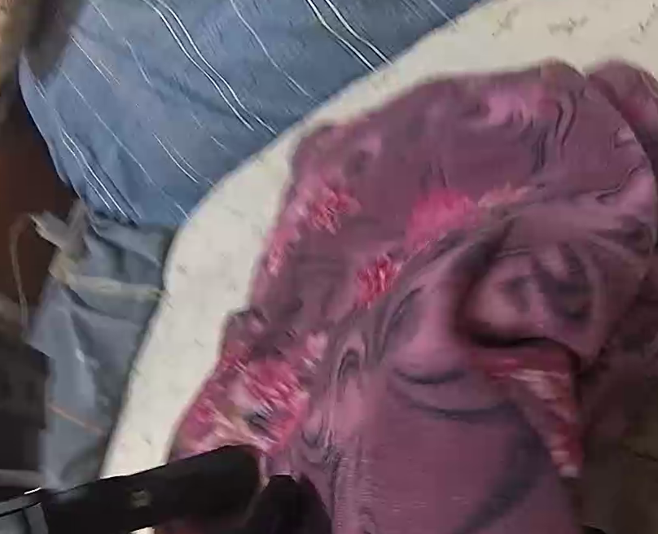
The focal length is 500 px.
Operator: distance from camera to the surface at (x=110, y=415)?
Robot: about 65.7 centimeters
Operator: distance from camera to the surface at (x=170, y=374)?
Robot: about 57.7 centimeters
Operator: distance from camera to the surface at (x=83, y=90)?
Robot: about 62.5 centimeters
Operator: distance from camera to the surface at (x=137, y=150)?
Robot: about 63.4 centimeters
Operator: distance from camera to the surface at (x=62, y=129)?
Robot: about 72.0 centimeters
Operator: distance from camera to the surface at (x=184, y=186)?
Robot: about 63.3 centimeters
